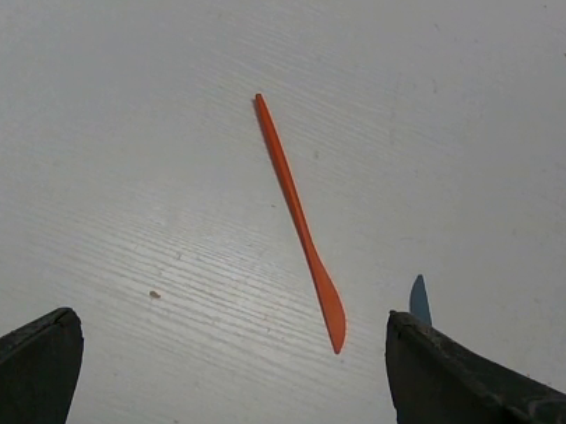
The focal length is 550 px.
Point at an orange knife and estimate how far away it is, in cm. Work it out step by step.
Position in the image: (301, 220)
Edge pixels: (260, 94), (343, 344)
Size in the image = sqrt((343 - 260)^2 + (344 - 94)^2) = 263 px
Real size: about 18.4 cm
Depth = focal length * real size / size in the image = 550 * 18.4 / 263 = 38.5 cm
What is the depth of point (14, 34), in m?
0.365
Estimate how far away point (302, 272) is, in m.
0.373
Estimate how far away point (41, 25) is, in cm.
37.1
